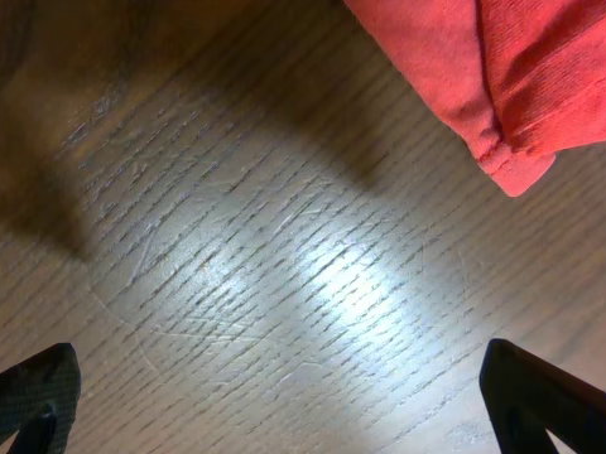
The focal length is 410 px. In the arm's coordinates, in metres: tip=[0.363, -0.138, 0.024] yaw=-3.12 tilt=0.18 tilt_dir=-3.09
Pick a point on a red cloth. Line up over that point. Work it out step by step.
Red cloth: at (546, 63)
Where the gripper would land: (256, 291)
Gap right in the picture ≈ 0.065 m
Gap up in the picture ≈ 0.067 m
Picture right, in the arm's axes = (cos(yaw), sin(yaw)) = (cos(-3.12), sin(-3.12)) = (-1.000, -0.022)
Picture up, in the arm's axes = (-sin(yaw), cos(yaw)) = (0.022, -1.000)
Move = gap right × picture right + gap up × picture up = 0.065 × (-1.000, -0.022) + 0.067 × (0.022, -1.000) = (-0.064, -0.068) m
Target = tip + move = (0.363, -0.138) + (-0.064, -0.068) = (0.299, -0.206) m
Length of the move = √((-0.064)² + (-0.068)²) = 0.093 m
Lined up before the move (within 0.02 m)? 0.093 ≥ 0.02, so no
